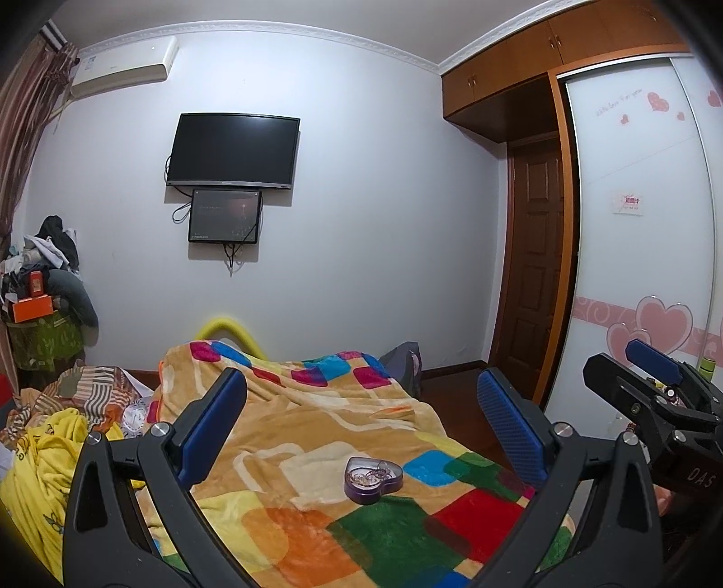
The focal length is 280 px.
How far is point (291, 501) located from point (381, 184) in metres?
1.697

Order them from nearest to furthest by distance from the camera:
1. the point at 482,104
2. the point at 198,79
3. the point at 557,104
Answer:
the point at 557,104, the point at 198,79, the point at 482,104

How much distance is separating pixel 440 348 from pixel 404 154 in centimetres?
146.3

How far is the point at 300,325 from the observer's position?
64.42 inches

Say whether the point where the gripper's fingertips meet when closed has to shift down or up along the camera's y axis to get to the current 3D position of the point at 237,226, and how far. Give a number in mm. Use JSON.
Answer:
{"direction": "up", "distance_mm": 379}

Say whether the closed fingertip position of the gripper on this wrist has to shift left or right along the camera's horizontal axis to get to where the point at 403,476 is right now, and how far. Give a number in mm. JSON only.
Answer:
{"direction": "right", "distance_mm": 76}

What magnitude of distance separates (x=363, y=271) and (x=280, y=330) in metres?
0.626

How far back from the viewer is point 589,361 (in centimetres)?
10.2

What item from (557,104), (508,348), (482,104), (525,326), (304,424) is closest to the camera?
(304,424)

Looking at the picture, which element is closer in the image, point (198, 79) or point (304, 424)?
point (304, 424)

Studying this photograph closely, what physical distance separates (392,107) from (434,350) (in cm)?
181.4

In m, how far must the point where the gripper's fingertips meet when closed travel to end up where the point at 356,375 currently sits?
0.849

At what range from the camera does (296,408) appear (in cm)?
57.4

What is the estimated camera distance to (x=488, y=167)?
2.005 metres

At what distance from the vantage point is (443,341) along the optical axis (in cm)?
208.4

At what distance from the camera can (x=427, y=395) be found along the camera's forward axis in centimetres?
182.8

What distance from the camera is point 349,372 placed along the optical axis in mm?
948

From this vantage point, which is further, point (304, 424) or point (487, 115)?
point (487, 115)

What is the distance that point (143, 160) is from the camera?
110.3cm

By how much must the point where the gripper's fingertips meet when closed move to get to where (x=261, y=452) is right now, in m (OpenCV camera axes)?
(-0.190, 0.271, 0.308)

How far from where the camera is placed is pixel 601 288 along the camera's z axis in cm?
86.2

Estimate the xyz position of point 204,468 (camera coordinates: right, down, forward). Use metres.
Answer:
(-0.054, 0.061, 0.070)

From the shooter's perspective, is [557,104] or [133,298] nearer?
[557,104]

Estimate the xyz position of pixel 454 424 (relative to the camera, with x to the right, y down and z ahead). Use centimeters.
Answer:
(56.7, 81.0, 149.9)

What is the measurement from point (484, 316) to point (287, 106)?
218.5 centimetres

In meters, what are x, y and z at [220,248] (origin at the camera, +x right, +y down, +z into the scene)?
(-0.784, -0.238, 1.390)

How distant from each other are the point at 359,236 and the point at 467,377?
56.88 inches
